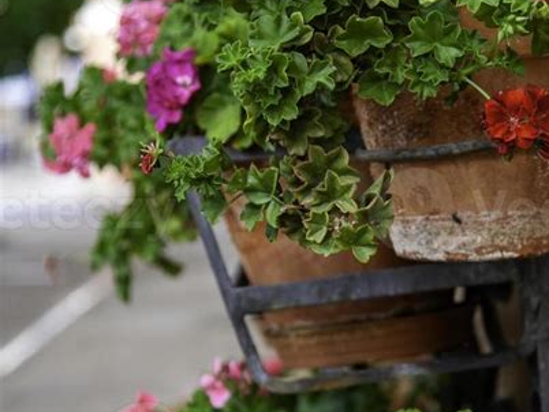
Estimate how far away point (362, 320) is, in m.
1.933
